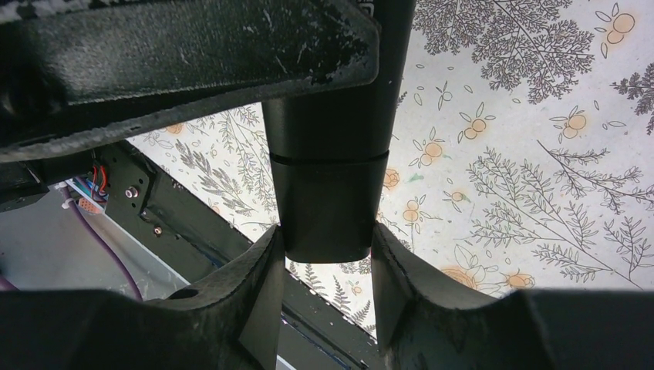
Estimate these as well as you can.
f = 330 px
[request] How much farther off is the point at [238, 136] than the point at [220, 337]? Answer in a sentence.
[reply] The point at [238, 136] sits 26 cm further back.
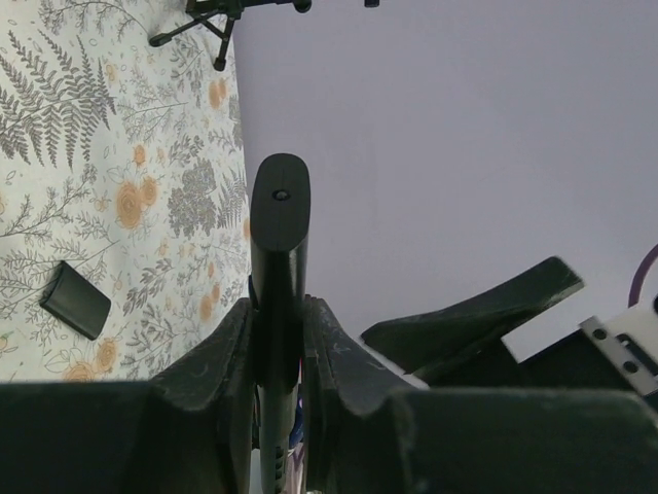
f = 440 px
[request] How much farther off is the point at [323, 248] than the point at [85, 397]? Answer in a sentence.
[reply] The point at [323, 248] sits 79 cm further back.
